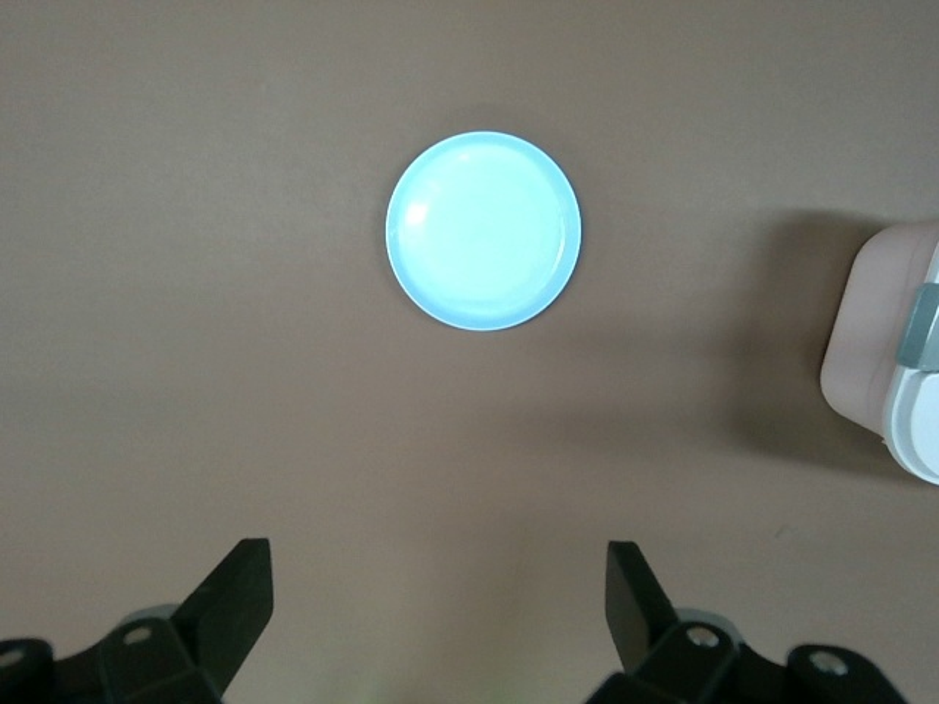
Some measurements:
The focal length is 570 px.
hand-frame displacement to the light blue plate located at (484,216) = right 0.020 m, up 0.165 m and forward 0.402 m
